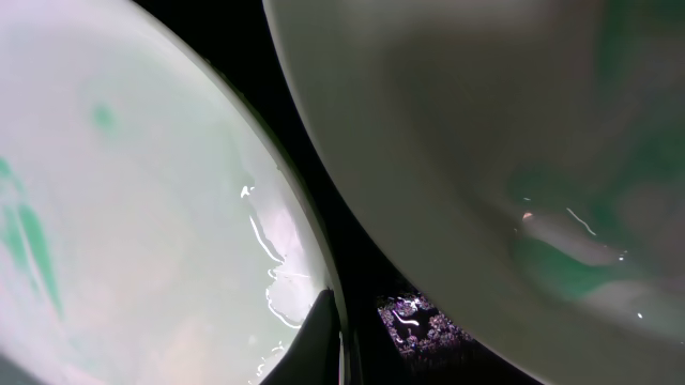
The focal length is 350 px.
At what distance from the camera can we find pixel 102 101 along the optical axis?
0.305ft

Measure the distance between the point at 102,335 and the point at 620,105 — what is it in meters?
0.170

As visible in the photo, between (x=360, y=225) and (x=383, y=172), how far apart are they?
0.015 meters

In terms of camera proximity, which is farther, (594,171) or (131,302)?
(131,302)

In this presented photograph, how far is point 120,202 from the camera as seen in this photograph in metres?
0.103

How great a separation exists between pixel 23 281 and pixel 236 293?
0.091 metres

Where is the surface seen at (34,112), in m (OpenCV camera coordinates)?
(-0.088, -0.023, 0.100)

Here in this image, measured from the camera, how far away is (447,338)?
95 mm

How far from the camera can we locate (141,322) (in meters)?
0.118

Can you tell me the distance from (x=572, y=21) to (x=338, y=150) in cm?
5.2

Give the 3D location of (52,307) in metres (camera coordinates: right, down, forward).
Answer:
(-0.106, 0.043, 0.128)

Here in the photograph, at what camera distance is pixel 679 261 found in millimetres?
75

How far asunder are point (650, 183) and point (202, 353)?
5.15 inches

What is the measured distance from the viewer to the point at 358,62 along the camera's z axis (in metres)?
0.075

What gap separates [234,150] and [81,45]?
0.161 ft

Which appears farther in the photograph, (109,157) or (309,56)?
(109,157)

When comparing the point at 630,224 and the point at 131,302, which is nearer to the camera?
the point at 630,224

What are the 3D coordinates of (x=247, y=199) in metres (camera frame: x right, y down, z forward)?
(-0.024, 0.002, 0.091)

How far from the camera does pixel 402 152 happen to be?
0.080 m

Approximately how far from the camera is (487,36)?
0.228 ft

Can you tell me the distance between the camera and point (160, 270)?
107 mm
